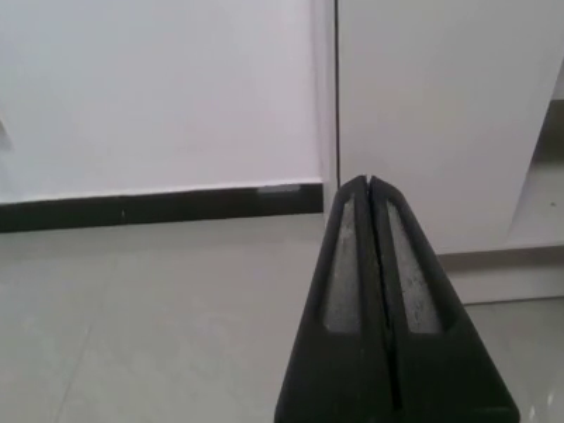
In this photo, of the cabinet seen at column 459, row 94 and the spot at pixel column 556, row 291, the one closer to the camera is the cabinet seen at column 459, row 94.
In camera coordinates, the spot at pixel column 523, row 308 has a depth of 787 millimetres.
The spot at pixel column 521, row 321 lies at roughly 768 millimetres from the camera.
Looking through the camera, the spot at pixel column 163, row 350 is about 782 millimetres away.
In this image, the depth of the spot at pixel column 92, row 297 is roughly 872 millimetres.
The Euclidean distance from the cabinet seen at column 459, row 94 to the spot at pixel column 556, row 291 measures 494 millimetres.
